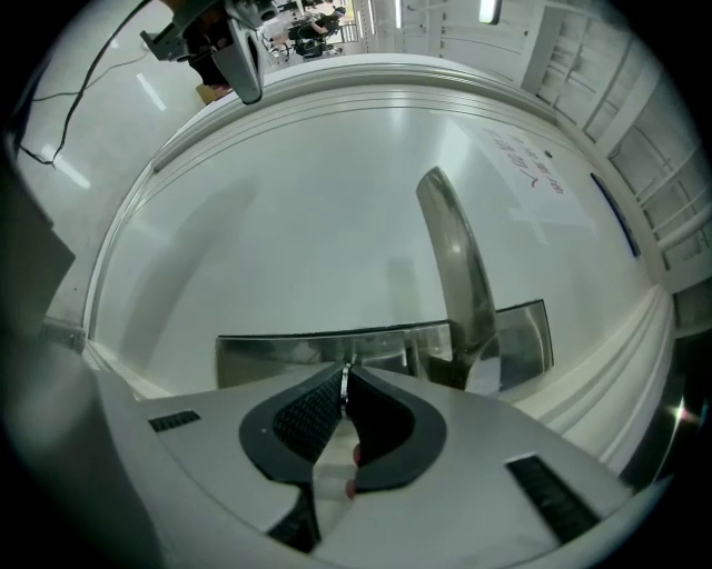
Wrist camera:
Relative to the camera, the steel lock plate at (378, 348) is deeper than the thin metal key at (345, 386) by 0.032m.
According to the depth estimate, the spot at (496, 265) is 0.138m from the camera.
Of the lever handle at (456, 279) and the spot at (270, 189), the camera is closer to the lever handle at (456, 279).
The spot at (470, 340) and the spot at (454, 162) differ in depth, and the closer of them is the spot at (470, 340).
